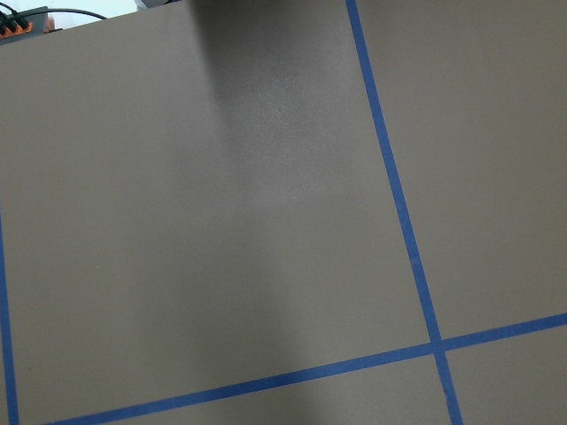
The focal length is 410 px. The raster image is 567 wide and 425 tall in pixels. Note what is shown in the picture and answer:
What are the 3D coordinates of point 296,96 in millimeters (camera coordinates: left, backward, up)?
(-13, -416, 117)

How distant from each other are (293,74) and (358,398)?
0.320 meters

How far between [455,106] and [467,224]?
0.384 ft

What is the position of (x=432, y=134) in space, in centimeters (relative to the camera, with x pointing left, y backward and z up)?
(-14.6, -40.1, 7.5)

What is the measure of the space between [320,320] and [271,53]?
0.274 meters

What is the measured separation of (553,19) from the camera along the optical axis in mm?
409

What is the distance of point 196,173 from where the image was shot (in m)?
0.411

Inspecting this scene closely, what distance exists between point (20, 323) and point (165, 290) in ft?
0.484

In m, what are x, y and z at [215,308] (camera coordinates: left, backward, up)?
(0.065, -0.390, -0.093)

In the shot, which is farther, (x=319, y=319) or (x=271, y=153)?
(x=271, y=153)

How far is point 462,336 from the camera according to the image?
372mm

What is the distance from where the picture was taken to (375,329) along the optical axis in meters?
0.378

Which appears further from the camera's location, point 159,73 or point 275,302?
point 159,73

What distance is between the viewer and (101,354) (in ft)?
1.282

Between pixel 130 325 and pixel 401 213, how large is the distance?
282 mm

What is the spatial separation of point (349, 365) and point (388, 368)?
0.035 m

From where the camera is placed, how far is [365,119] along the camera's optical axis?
0.408 m

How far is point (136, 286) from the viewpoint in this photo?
398 mm

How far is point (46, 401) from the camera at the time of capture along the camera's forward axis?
388 mm

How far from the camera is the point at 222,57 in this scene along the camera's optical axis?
42.7 cm

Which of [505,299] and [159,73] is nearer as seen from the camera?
[505,299]
